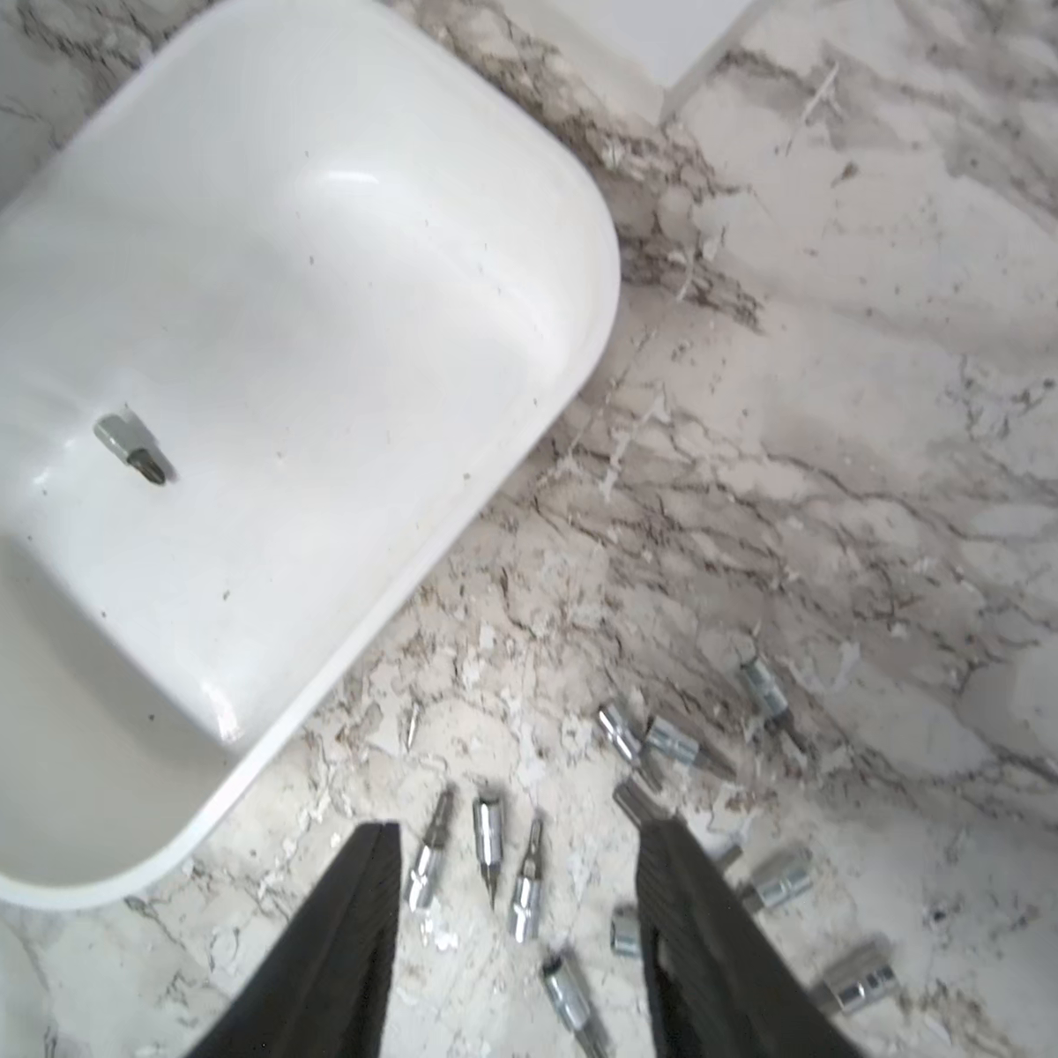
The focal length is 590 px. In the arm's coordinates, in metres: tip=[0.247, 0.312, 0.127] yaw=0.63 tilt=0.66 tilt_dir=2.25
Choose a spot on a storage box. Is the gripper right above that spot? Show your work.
Storage box: at (567, 275)
Where the gripper would land: (516, 748)
Offset right in the image ≈ 0.017 m
Offset up in the image ≈ 0.149 m
Image right, in the arm's axes = (cos(yaw), sin(yaw)) = (cos(0.63), sin(0.63)) = (0.808, 0.589)
Image up, in the arm's axes = (-sin(yaw), cos(yaw)) = (-0.589, 0.808)
Move = offset right × image right + offset up × image up = 0.017 × (0.808, 0.589) + 0.149 × (-0.589, 0.808) = (-0.074, 0.130) m
New position = tip + move = (0.247, 0.312) + (-0.074, 0.130) = (0.173, 0.442) m
Distance to move = √((-0.074)² + 0.130²) = 0.150 m
Lined up (within 0.02 m)? 0.150 ≥ 0.02, so no
